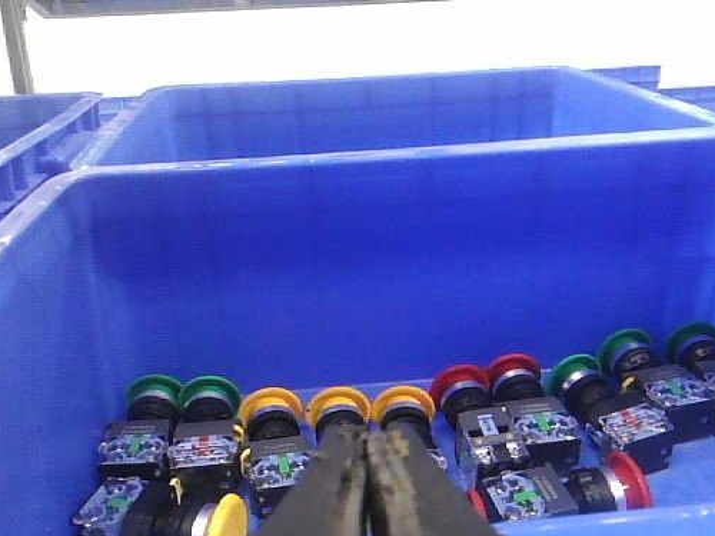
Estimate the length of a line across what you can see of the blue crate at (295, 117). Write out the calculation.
Real span ≈ 42.4 cm
Edges: (108, 128), (652, 95)
Span in the image = √((652 - 108)² + (128 - 95)²) = 545 px
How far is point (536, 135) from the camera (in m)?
0.75
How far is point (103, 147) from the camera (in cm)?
47.6
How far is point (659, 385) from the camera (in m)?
0.42
